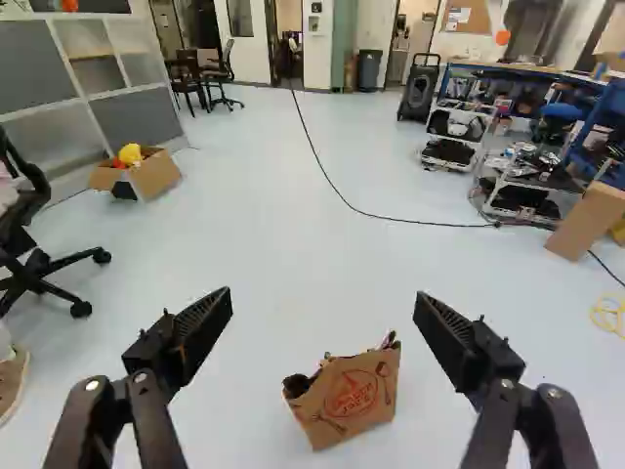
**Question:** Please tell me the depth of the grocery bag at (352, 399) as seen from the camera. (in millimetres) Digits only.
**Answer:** 718

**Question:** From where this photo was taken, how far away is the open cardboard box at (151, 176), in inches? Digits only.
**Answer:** 72.6

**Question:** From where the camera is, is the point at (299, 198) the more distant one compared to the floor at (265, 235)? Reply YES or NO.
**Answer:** YES

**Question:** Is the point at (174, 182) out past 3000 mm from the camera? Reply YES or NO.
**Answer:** NO

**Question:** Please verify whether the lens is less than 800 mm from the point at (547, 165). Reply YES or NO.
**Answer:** NO

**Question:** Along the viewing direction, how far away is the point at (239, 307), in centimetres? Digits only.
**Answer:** 118.4

